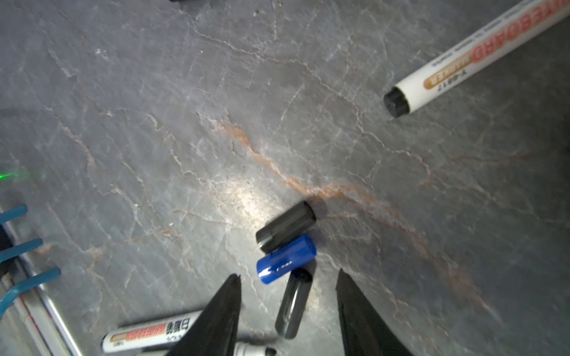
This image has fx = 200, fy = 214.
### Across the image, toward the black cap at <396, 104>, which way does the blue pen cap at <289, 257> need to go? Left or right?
right

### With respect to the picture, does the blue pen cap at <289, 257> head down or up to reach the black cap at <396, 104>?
up

